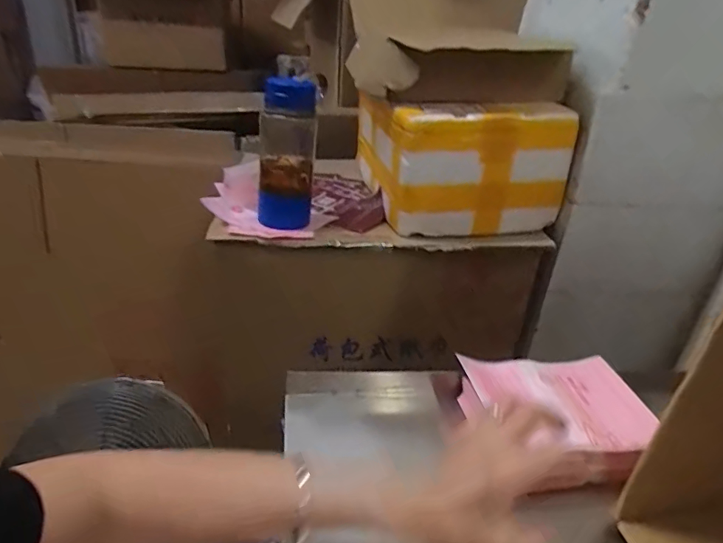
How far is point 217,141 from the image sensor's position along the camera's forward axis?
3.730 feet

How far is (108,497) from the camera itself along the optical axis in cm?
30.0

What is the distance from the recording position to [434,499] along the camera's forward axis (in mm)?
333

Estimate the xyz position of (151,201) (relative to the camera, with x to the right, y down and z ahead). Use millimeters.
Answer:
(-435, -144, 1008)

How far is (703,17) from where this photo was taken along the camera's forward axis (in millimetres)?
606

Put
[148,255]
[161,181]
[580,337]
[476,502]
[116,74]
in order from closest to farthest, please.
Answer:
[476,502]
[580,337]
[161,181]
[148,255]
[116,74]

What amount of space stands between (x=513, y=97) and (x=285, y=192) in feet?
1.19

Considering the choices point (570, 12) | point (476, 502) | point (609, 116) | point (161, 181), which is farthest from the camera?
point (161, 181)

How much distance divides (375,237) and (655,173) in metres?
0.42

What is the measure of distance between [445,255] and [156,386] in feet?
2.04

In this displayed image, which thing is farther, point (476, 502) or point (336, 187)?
point (336, 187)

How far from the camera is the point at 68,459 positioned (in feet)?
1.03

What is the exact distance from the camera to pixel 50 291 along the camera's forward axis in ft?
3.48

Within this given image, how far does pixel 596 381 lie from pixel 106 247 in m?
0.99

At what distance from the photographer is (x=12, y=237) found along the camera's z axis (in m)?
0.99

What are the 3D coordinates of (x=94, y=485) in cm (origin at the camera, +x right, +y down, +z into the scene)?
(-16.5, 13.2, 30.1)

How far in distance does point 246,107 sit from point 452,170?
159.0 centimetres

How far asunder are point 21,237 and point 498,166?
0.95 metres

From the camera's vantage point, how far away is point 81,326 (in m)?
1.11

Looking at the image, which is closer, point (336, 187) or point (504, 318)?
point (504, 318)

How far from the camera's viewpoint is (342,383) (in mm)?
528

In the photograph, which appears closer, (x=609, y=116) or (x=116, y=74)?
(x=609, y=116)

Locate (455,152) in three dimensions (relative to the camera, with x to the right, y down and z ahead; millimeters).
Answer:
(127, -160, 655)
